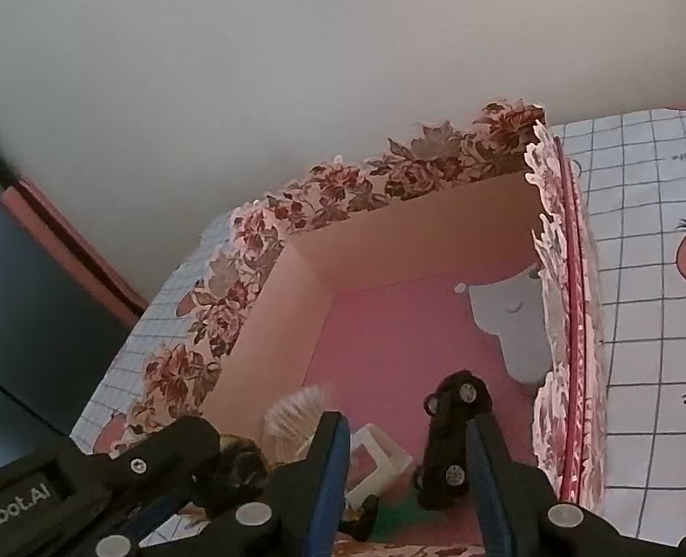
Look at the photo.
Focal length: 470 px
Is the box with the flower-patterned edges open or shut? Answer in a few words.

It is open.

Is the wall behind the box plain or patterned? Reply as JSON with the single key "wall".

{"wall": "plain"}

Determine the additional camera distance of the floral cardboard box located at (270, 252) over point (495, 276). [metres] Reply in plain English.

Around 0.055 m deeper.

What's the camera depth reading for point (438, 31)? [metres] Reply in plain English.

It's about 0.461 m away.

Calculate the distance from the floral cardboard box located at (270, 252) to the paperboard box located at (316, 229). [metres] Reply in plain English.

That's roughly 0.040 m.

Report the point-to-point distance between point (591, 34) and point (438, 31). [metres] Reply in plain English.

Around 0.164 m, point to point.

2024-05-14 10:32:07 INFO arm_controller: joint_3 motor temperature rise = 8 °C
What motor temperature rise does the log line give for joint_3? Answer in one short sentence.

The log gives a motor temperature rise of 8 °C for joint_3.

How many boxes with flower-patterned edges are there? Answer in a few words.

Just one.

